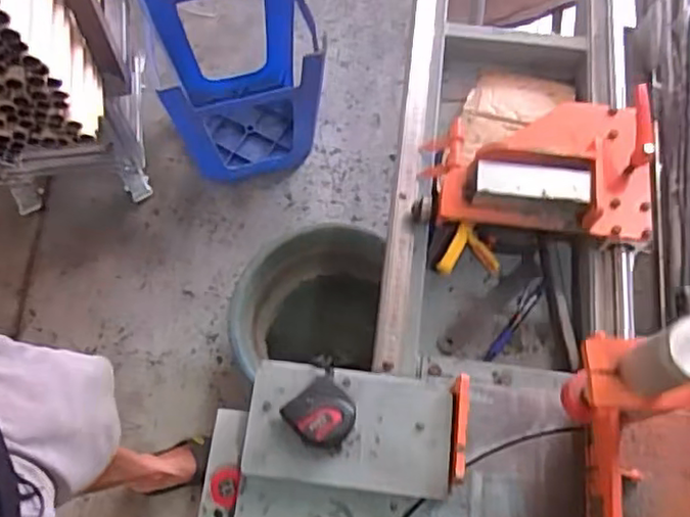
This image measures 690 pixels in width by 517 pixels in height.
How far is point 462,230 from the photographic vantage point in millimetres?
859

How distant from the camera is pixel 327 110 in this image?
168.7cm

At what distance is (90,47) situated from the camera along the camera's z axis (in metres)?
1.14

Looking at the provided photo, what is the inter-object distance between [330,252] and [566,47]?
0.66 metres

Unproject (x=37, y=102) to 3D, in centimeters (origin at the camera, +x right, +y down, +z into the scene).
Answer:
(-45.8, -23.2, 97.9)

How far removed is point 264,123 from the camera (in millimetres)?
1587

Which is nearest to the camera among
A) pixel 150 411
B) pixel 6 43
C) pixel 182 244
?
pixel 6 43

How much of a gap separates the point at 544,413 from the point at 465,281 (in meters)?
0.22

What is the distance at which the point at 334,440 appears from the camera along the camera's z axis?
2.087 ft

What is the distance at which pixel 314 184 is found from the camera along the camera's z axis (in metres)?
1.57

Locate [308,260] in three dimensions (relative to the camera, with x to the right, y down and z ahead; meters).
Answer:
(-0.081, 0.003, 1.459)

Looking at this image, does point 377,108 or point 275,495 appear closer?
point 275,495

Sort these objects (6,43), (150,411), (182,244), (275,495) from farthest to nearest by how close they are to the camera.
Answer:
(182,244), (150,411), (6,43), (275,495)

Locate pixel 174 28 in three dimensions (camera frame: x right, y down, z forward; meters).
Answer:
(-0.366, -0.494, 1.419)

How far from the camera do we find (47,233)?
4.881 feet

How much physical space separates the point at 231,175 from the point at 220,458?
36.04 inches

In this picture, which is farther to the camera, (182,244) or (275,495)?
(182,244)

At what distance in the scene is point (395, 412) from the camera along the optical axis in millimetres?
675

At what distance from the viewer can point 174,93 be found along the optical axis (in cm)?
149.6

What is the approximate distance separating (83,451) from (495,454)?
0.47 m

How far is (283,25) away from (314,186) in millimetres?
369

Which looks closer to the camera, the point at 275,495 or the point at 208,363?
the point at 275,495

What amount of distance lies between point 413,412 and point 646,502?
9.54 inches
